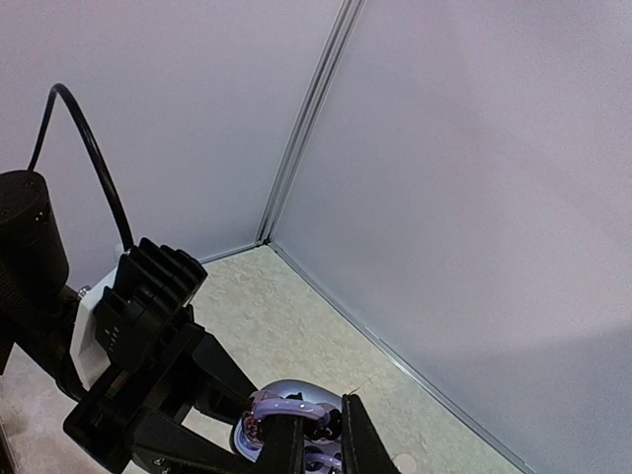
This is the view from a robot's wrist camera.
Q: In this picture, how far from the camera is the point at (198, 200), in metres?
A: 0.679 metres
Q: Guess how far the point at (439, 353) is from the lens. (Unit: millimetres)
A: 663 millimetres
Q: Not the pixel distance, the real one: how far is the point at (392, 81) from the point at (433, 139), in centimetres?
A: 14.5 centimetres
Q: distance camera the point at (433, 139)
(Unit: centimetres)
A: 58.8 centimetres
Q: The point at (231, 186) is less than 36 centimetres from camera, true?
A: No
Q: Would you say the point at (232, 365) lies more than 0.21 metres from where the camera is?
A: No
